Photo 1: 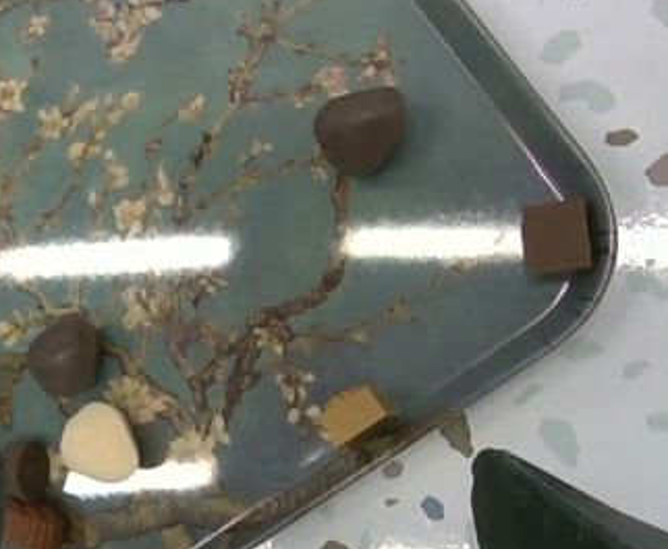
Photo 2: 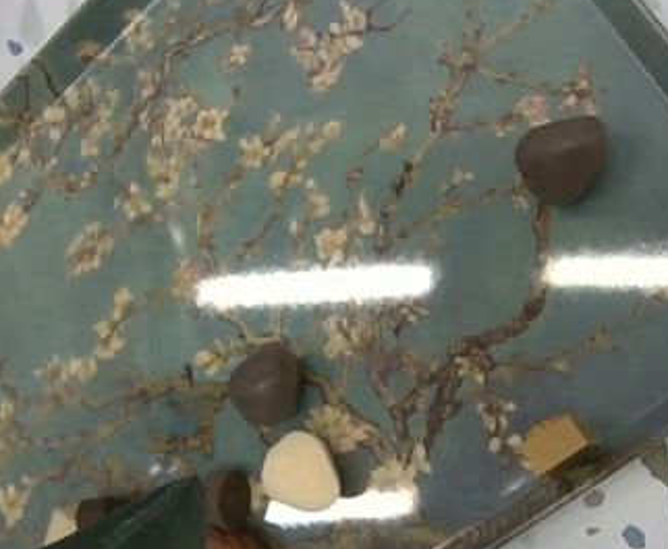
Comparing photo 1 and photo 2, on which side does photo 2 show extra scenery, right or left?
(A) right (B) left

B

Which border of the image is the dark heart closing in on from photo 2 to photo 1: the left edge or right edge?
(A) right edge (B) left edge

B

